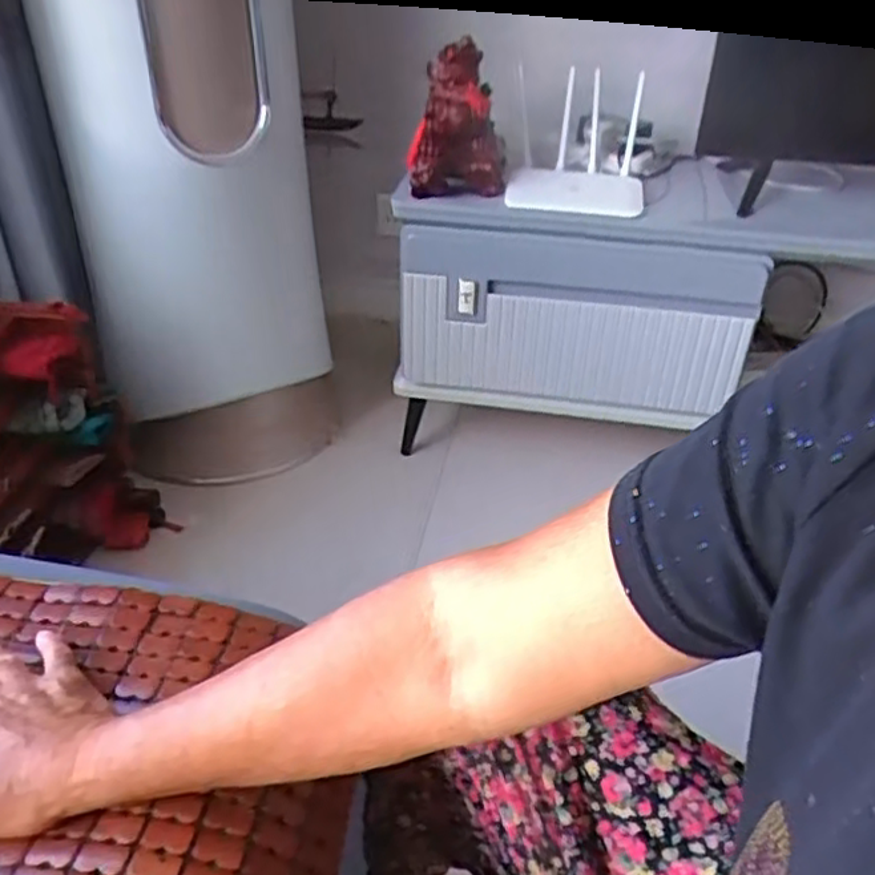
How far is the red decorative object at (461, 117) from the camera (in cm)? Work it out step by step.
Opposite edges: (465, 36), (468, 192)
True size ≈ 20.4 cm
Size in pixels = √((468 − 465)² + (192 − 36)²) = 156 px
Focal length ≈ 800 px
Distance = focal length × true size / size in pixels = 800 × 20.4 / 156 = 104.6 cm
